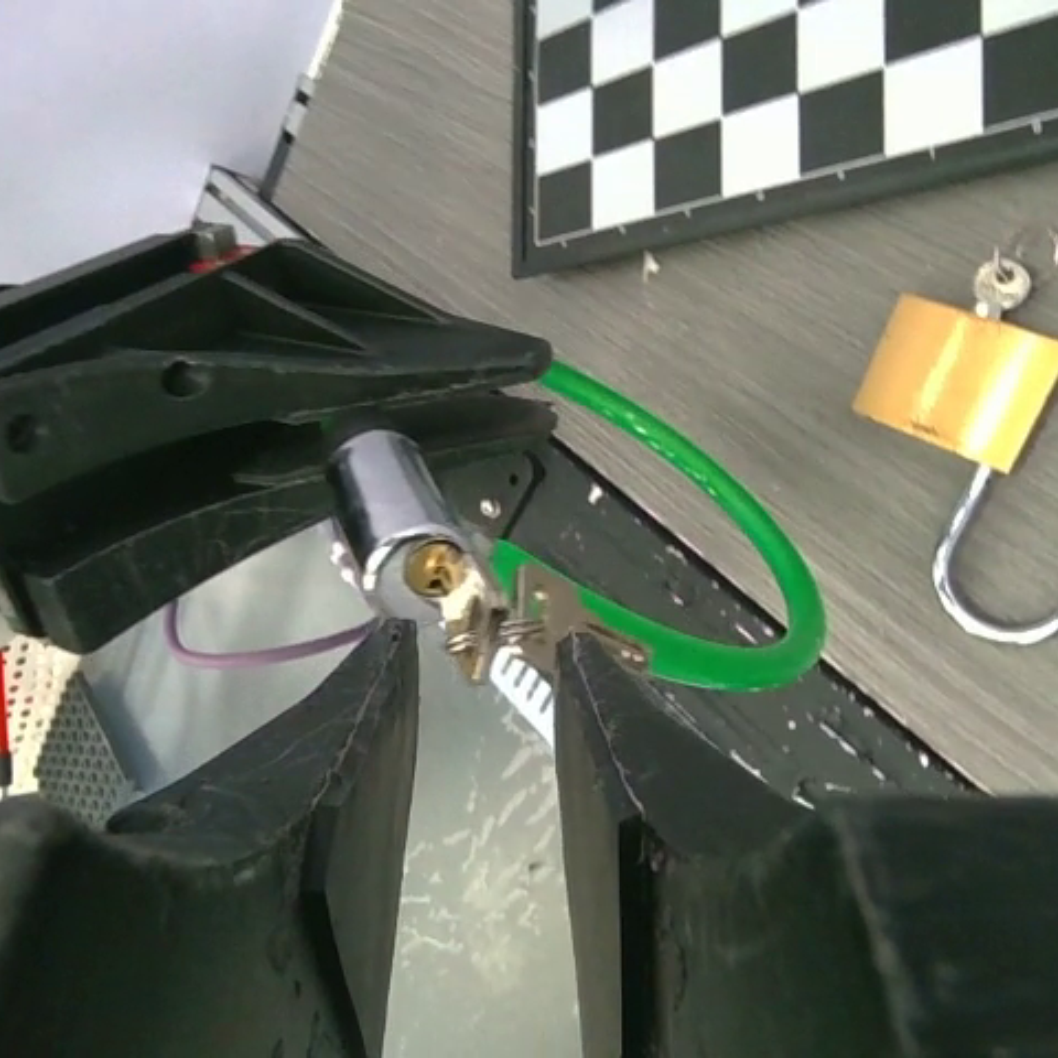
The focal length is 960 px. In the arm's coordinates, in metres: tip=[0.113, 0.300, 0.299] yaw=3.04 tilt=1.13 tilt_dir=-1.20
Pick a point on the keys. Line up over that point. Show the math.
Keys: pixel (516, 624)
Where the gripper would land: (507, 638)
Gap right in the picture ≈ -0.004 m
Gap up in the picture ≈ 0.002 m
Picture right, in the arm's axes = (cos(yaw), sin(yaw)) = (cos(3.04), sin(3.04)) = (-0.995, 0.101)
Picture up, in the arm's axes = (-sin(yaw), cos(yaw)) = (-0.101, -0.995)
Move = gap right * picture right + gap up * picture up = -0.004 * (-0.995, 0.101) + 0.002 * (-0.101, -0.995) = (0.004, -0.002) m
New position = tip + move = (0.113, 0.300) + (0.004, -0.002) = (0.117, 0.298) m
Length of the move = sqrt(0.004^2 + (-0.002)^2) = 0.004 m
Lined up already (within 0.02 m)? 0.004 < 0.02, so yes
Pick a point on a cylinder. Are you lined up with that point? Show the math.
Cylinder: pixel (397, 512)
Where the gripper would land: (507, 638)
Gap right in the picture ≈ -0.022 m
Gap up in the picture ≈ 0.021 m
Picture right, in the arm's axes = (cos(yaw), sin(yaw)) = (cos(3.04), sin(3.04)) = (-0.995, 0.101)
Picture up, in the arm's axes = (-sin(yaw), cos(yaw)) = (-0.101, -0.995)
Move = gap right * picture right + gap up * picture up = -0.022 * (-0.995, 0.101) + 0.021 * (-0.101, -0.995) = (0.020, -0.023) m
New position = tip + move = (0.113, 0.300) + (0.020, -0.023) = (0.133, 0.277) m
Length of the move = sqrt(0.020^2 + (-0.023)^2) = 0.030 m
Lined up (within 0.02 m)? 0.030 >= 0.02, so no
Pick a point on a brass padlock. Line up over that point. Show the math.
Brass padlock: pixel (959, 380)
Where the gripper would land: (507, 638)
Gap right in the picture ≈ -0.011 m (measured in the arm's xy plane; from this camera angle, the point appears right of the landing spot)
Gap up in the picture ≈ 0.085 m
Picture right, in the arm's axes = (cos(yaw), sin(yaw)) = (cos(3.04), sin(3.04)) = (-0.995, 0.101)
Picture up, in the arm's axes = (-sin(yaw), cos(yaw)) = (-0.101, -0.995)
Move = gap right * picture right + gap up * picture up = -0.011 * (-0.995, 0.101) + 0.085 * (-0.101, -0.995) = (0.002, -0.086) m
New position = tip + move = (0.113, 0.300) + (0.002, -0.086) = (0.115, 0.214) m
Length of the move = sqrt(0.002^2 + (-0.086)^2) = 0.086 m
Lined up already (within 0.02 m)? 0.086 >= 0.02, so no
